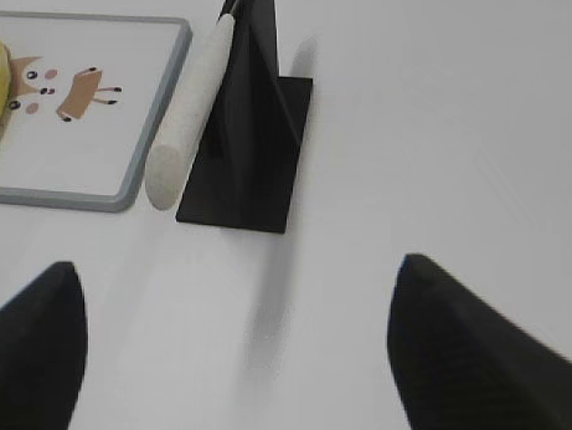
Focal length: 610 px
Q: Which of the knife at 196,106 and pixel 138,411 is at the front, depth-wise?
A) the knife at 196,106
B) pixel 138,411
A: A)
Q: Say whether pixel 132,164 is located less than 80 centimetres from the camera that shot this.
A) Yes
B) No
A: A)
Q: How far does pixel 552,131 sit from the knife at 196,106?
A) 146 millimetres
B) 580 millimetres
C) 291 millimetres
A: C)
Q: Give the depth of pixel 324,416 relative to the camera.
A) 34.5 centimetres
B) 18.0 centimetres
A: A)
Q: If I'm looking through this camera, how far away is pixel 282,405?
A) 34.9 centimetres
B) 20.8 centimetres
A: A)
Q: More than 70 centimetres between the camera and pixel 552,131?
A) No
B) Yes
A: A)
